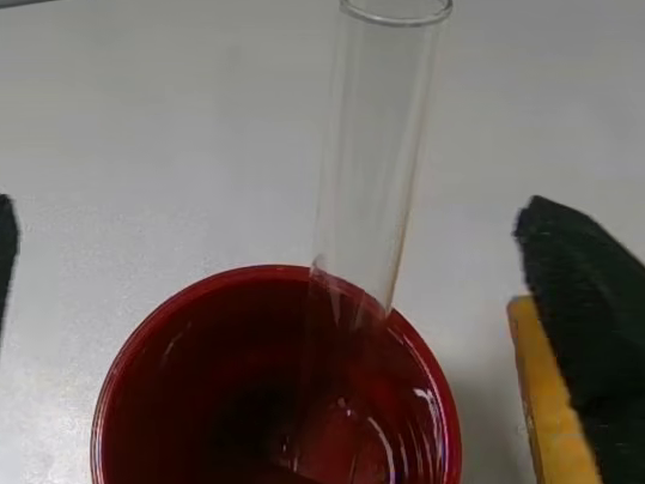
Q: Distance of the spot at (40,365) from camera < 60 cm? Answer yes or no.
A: Yes
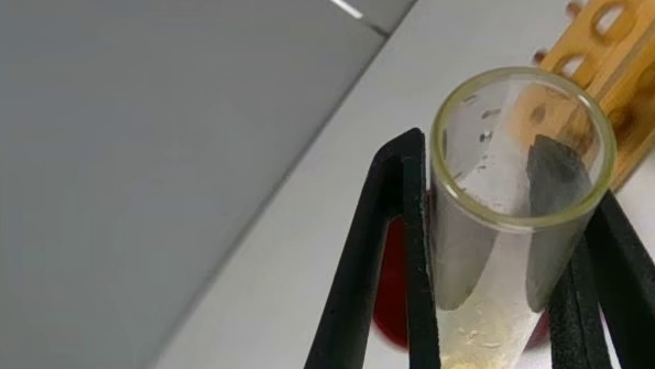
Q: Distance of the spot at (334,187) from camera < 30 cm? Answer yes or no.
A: No
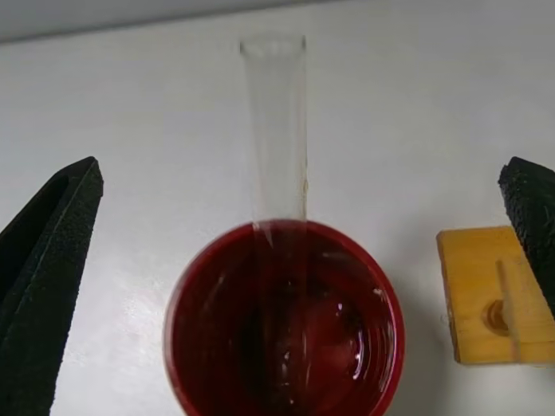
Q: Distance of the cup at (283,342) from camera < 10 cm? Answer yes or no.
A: No
